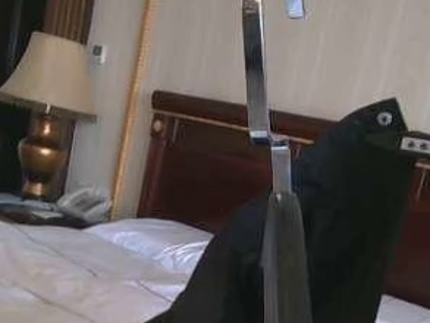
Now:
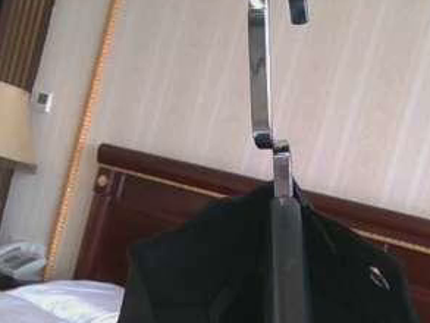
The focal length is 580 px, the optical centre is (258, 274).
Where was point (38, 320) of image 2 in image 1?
[112, 252]
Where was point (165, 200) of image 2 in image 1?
[216, 140]
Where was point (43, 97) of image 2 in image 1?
[97, 49]
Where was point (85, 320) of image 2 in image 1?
[152, 252]
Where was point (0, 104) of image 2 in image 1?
[60, 59]
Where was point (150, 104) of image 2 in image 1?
[198, 49]
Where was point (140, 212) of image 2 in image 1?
[194, 153]
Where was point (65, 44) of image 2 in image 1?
out of view
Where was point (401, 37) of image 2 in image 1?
out of view
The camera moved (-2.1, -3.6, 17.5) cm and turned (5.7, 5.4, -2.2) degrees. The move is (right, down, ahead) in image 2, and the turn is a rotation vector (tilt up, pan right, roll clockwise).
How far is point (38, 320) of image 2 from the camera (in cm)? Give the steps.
Match in image 1: (112, 252)
Lens distortion: small
With the camera's turn undone = (112, 252) rotated by (-5.7, -5.4, 2.2) degrees = (52, 303)
Parallax in y = 303 − 320 = -17 px
Pixels from centre = 303 − 274 = 29 px
Depth = (focal length × move down − pixels from centre × move ahead) / parallax = (580 × (-3.6) − 29 × 17.5) / (-17) = (-2088 − 507.5) / (-17) = -2595.5 / (-17) = 152.7 cm
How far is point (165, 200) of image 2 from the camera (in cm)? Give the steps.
Match in image 1: (216, 140)
Lens distortion: small
With the camera's turn undone = (216, 140) rotated by (-5.7, -5.4, 2.2) degrees = (166, 196)
Parallax in y = 196 − 200 = -4 px, too small to triangulate
Depth by eye ≈ 217.6 cm
